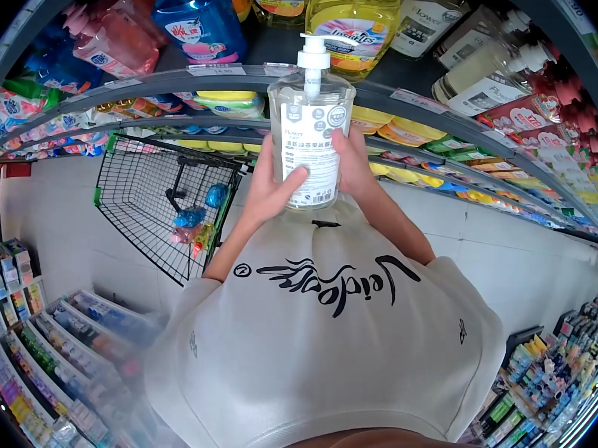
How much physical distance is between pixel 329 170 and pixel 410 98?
0.195 metres

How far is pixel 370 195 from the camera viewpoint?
32.5 cm

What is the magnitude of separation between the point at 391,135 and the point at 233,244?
503 mm

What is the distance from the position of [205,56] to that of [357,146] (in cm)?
26.5

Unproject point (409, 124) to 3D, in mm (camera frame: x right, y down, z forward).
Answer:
(264, -240, 470)

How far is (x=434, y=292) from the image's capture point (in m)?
0.224

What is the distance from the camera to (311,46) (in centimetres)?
18.7

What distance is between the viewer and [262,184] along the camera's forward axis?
0.306m

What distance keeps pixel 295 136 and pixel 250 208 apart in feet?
0.410

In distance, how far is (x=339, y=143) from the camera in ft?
0.794

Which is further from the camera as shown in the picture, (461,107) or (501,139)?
(501,139)

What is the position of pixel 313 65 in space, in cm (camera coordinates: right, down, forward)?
(1.5, -16.9, 20.2)

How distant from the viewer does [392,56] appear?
1.055 ft

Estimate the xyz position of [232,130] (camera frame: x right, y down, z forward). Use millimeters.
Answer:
(-286, -403, 903)

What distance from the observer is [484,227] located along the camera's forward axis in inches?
57.82

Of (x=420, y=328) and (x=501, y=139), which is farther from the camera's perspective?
(x=501, y=139)

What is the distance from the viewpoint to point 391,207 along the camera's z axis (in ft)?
1.124

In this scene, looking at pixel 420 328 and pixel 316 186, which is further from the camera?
pixel 316 186

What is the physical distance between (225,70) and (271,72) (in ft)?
0.258

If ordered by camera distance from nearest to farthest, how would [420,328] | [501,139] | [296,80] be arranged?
[420,328] < [296,80] < [501,139]

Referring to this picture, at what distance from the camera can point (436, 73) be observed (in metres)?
0.309

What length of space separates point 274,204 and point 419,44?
35.1cm

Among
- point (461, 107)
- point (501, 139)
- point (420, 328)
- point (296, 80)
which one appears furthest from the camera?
point (501, 139)
